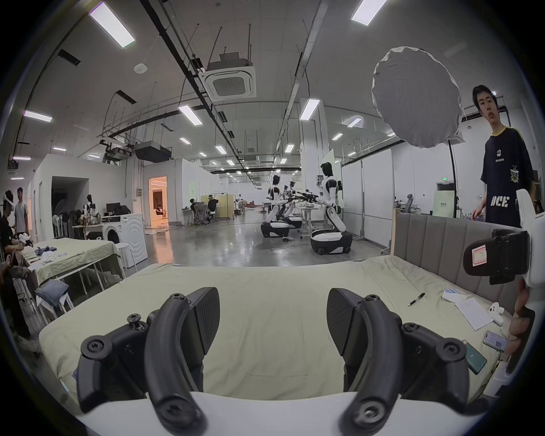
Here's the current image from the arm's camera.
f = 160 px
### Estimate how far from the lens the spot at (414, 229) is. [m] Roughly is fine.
0.83

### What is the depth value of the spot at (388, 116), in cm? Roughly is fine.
97

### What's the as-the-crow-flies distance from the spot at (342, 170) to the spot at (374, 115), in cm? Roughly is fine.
512

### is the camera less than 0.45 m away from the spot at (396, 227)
No.

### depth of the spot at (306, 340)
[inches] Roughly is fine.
17

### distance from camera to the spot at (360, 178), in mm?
3257

